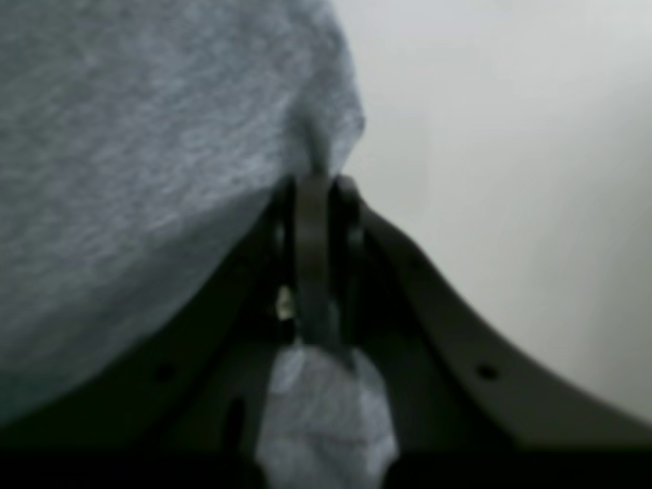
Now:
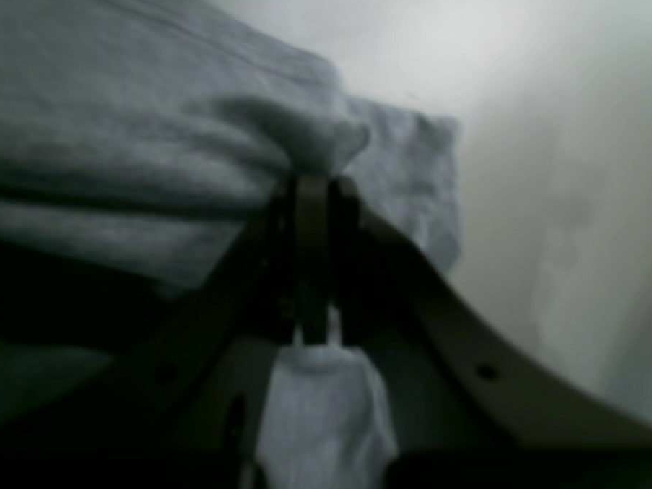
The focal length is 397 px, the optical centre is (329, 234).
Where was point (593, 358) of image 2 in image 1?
out of view
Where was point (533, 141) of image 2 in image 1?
out of view
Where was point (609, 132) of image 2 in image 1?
out of view
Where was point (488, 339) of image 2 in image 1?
on the gripper
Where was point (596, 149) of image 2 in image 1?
out of view
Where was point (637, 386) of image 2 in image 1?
out of view
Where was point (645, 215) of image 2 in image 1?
out of view
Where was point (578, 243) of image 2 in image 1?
out of view
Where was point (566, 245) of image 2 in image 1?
out of view
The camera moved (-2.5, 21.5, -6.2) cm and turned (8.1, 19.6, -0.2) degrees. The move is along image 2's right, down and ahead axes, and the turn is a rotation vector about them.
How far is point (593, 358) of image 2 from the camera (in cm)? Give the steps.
In image 1: out of view, so can't triangulate
Estimated depth: about 28.7 cm
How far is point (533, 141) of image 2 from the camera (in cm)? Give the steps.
In image 1: out of view, so can't triangulate
Estimated depth: about 24.9 cm
